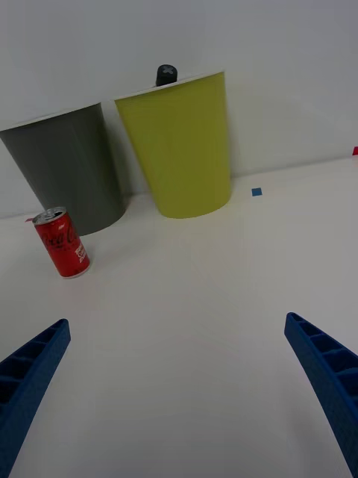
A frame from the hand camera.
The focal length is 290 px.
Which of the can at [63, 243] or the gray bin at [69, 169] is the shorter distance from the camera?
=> can
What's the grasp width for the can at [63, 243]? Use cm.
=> 5.2
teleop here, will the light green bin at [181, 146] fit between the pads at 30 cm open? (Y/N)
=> Y
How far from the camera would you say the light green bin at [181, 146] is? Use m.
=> 0.480
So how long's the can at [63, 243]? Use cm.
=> 11.1
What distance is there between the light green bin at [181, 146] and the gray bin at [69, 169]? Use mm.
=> 209
